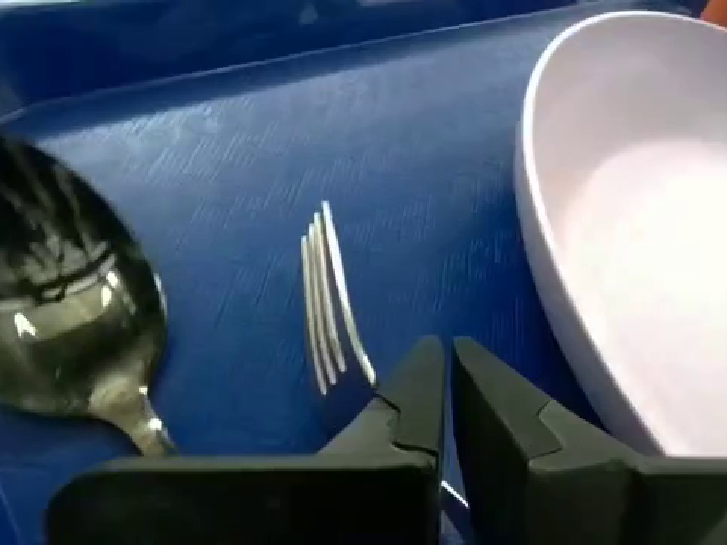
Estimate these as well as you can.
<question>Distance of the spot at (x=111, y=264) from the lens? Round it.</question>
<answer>11 centimeters</answer>
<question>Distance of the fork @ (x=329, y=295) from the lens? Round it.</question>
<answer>13 centimeters</answer>
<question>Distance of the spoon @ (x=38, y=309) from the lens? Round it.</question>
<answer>10 centimeters</answer>
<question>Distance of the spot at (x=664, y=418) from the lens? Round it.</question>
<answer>13 centimeters</answer>
